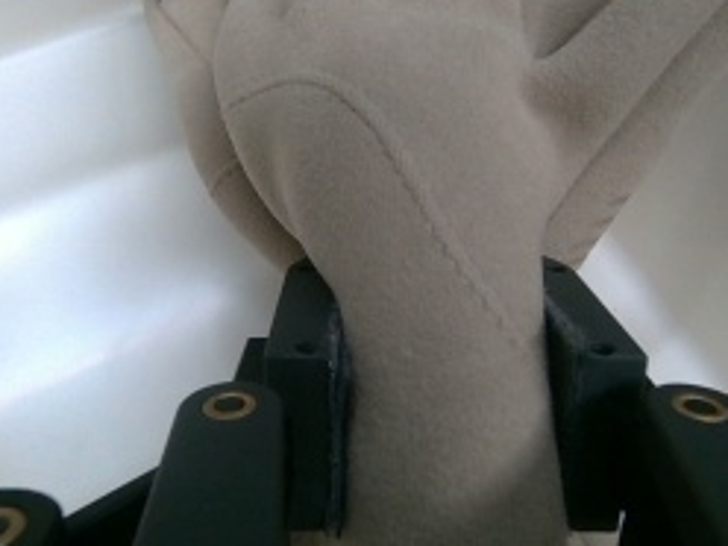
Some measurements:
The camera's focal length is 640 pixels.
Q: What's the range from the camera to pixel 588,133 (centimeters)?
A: Looks like 12.1 centimeters.
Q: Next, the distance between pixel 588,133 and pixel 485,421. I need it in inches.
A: 2.6 inches or so.
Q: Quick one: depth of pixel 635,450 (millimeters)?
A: 73 millimeters.
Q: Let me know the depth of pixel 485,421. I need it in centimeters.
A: 8.1 centimeters.
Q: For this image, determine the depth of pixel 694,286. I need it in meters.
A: Depth: 0.190 meters.
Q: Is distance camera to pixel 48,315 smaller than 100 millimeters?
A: No.
